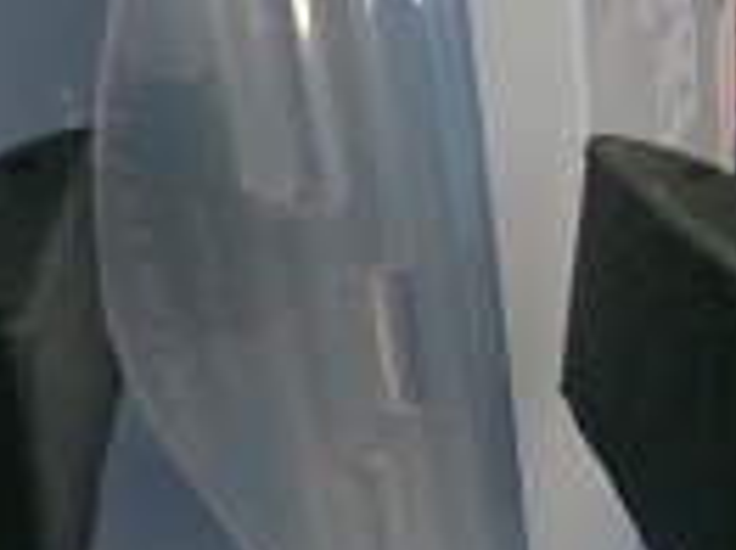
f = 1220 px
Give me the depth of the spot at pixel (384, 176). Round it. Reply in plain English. Around 4 inches.
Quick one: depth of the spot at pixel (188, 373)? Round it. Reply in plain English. The depth is 5 inches.
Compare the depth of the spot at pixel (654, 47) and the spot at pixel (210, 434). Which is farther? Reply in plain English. My answer is the spot at pixel (654, 47).
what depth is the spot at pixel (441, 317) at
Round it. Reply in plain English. It's 4 inches away.
